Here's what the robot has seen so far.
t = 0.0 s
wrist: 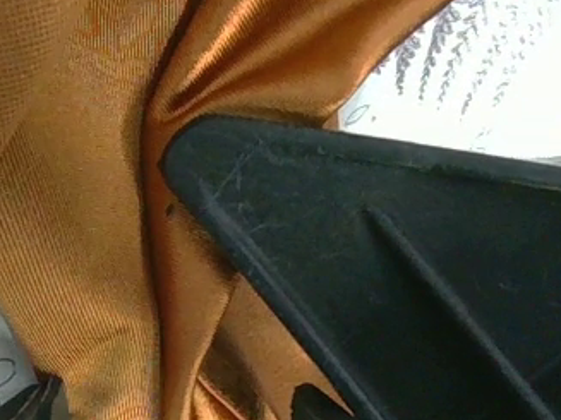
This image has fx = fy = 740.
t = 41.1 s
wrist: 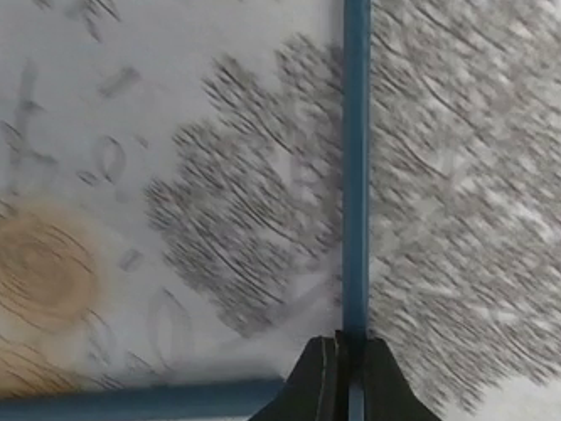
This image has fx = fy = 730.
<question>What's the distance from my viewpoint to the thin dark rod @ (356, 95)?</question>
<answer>Approximately 12.6 cm.</answer>
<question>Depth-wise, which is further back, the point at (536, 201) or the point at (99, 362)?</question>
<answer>The point at (99, 362).</answer>
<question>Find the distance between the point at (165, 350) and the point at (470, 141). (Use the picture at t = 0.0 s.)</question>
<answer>Approximately 14.6 cm.</answer>
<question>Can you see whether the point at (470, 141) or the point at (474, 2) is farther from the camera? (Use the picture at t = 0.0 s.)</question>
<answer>The point at (470, 141).</answer>
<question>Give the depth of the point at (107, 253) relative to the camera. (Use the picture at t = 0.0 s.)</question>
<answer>Approximately 12.7 cm.</answer>
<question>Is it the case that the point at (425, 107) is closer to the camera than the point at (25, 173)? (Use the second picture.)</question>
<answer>Yes.</answer>
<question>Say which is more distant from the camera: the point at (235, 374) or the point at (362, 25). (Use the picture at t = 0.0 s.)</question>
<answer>The point at (235, 374).</answer>
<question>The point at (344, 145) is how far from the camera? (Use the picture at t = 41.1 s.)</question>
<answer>Approximately 13.1 cm.</answer>
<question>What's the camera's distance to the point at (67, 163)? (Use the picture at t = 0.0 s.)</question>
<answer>Approximately 11.7 cm.</answer>
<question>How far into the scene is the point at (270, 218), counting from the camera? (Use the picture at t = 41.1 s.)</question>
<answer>Approximately 14.1 cm.</answer>
